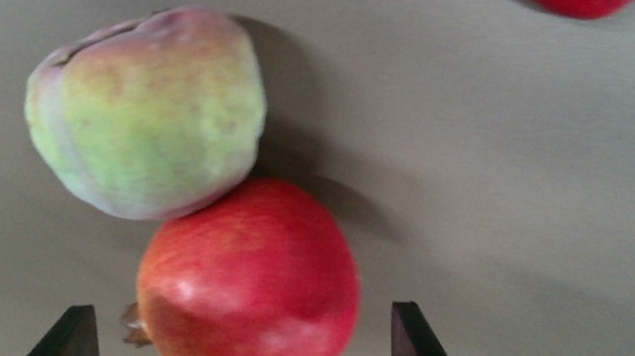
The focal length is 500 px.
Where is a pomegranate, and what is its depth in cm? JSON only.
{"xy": [247, 306], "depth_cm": 15.3}
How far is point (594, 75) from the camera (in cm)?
16.5
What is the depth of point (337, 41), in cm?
18.6
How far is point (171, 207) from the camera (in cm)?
15.6
